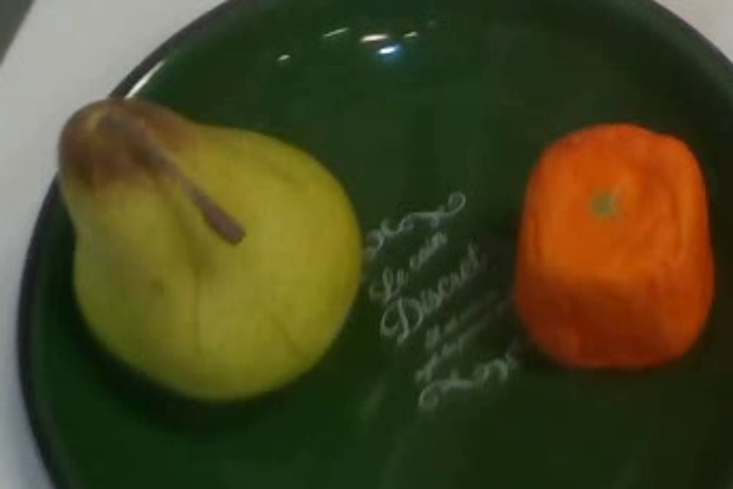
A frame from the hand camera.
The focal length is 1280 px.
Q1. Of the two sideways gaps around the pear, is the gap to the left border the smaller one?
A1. yes

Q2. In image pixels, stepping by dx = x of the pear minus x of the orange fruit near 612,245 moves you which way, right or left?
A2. left

